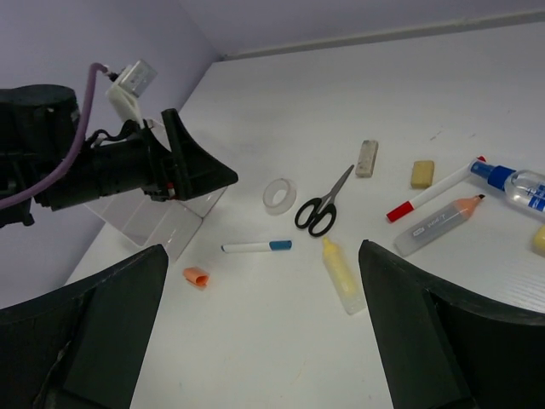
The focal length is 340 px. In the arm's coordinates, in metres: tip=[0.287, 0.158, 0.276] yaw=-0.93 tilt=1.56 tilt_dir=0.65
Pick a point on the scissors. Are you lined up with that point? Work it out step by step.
Scissors: at (322, 206)
Where the gripper would land if lowered vertically: (405, 368)
Gap right in the picture ≈ -0.058 m
Gap up in the picture ≈ 0.209 m
Picture right, in the arm's axes = (cos(yaw), sin(yaw)) = (cos(-0.93), sin(-0.93)) = (0.598, -0.802)
Picture up, in the arm's axes = (-sin(yaw), cos(yaw)) = (0.802, 0.598)
Move = gap right × picture right + gap up × picture up = -0.058 × (0.598, -0.802) + 0.209 × (0.802, 0.598) = (0.133, 0.171) m
Target = tip + move = (0.287, 0.158) + (0.133, 0.171) = (0.420, 0.329) m
Distance to move = √(0.133² + 0.171²) = 0.217 m
Lined up (within 0.02 m)? 0.217 ≥ 0.02, so no
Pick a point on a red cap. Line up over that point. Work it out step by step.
Red cap: at (405, 208)
Where the gripper would land if lowered vertically: (405, 368)
Gap right in the picture ≈ 0.044 m
Gap up in the picture ≈ 0.162 m
Picture right, in the arm's axes = (cos(yaw), sin(yaw)) = (cos(-0.93), sin(-0.93)) = (0.598, -0.802)
Picture up, in the arm's axes = (-sin(yaw), cos(yaw)) = (0.802, 0.598)
Move = gap right × picture right + gap up × picture up = 0.044 × (0.598, -0.802) + 0.162 × (0.802, 0.598) = (0.156, 0.062) m
Target = tip + move = (0.287, 0.158) + (0.156, 0.062) = (0.443, 0.220) m
Distance to move = √(0.156² + 0.062²) = 0.168 m
Already lined up (within 0.02 m)? 0.168 ≥ 0.02, so no
